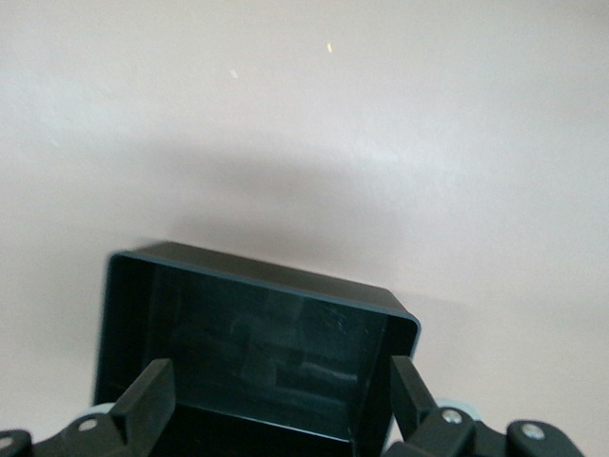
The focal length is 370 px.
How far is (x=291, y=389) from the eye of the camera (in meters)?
0.471

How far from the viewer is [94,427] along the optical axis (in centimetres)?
10.1

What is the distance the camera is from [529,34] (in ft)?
1.307

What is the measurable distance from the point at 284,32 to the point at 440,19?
17.2 cm

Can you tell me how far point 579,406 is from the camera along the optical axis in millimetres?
468

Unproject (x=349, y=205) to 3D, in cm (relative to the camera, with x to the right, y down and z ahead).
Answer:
(5.1, -3.0, 44.5)

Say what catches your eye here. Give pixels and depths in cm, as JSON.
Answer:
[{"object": "box", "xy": [256, 352], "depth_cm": 46.5}]

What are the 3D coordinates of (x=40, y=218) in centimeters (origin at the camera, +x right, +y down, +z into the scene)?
(-34.8, -1.5, 47.7)

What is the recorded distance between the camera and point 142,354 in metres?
0.457

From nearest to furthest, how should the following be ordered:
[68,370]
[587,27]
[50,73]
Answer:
[587,27] < [50,73] < [68,370]

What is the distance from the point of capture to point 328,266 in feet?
1.509

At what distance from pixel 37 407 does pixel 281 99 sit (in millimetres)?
554

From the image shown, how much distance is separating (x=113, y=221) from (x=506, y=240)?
48.9cm

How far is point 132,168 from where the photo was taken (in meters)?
0.456

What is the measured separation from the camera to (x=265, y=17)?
41.5cm

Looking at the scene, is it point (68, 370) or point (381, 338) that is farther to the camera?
point (68, 370)

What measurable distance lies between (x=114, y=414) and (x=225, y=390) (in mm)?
397

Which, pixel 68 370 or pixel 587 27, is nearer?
pixel 587 27
